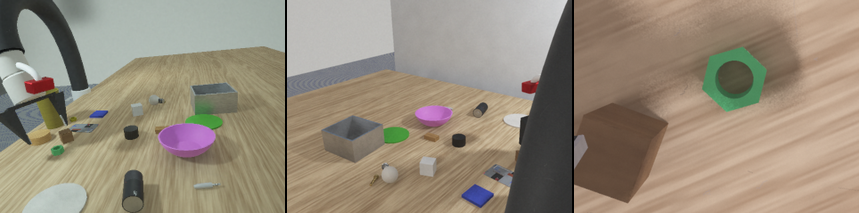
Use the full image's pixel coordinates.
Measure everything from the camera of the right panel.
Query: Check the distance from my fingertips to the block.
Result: Something like 4.8 centimetres.
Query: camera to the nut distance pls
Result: The depth is 14.5 centimetres.
